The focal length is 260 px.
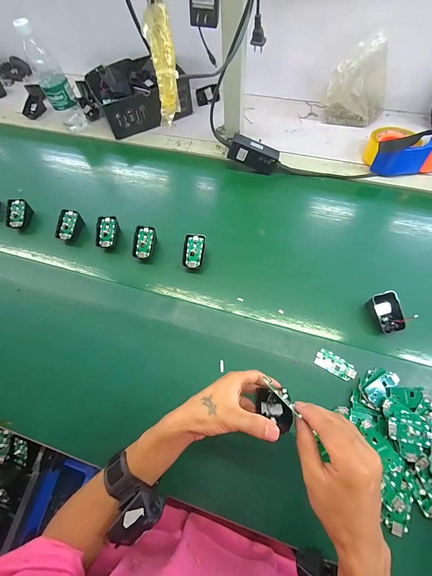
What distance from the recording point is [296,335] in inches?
17.83

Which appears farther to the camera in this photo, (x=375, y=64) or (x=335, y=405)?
(x=375, y=64)

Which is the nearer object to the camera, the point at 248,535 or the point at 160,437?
the point at 160,437

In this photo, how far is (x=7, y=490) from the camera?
1.627 ft

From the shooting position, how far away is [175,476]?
380 millimetres

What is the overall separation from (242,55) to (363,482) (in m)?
0.67

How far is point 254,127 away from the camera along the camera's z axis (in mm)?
722

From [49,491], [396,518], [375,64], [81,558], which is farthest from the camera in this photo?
[375,64]

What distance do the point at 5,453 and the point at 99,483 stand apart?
0.36 m

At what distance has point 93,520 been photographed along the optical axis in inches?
11.92

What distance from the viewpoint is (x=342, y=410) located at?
1.323 feet

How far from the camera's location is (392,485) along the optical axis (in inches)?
14.04

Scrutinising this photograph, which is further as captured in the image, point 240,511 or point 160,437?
point 240,511

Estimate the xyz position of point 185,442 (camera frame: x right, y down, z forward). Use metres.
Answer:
(-0.038, 0.197, 0.328)

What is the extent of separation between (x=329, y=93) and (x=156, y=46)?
624mm

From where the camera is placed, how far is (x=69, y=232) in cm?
57.8

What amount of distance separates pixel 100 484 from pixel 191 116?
2.873 ft

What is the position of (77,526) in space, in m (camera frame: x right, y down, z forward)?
(-0.162, 0.279, 0.301)

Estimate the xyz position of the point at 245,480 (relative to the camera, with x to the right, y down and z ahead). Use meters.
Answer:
(0.043, 0.280, 0.374)

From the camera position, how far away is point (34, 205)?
620mm

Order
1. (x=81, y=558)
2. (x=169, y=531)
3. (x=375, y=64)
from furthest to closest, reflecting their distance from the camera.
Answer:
(x=375, y=64)
(x=169, y=531)
(x=81, y=558)

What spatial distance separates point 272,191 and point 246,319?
355mm

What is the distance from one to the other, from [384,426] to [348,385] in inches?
2.70
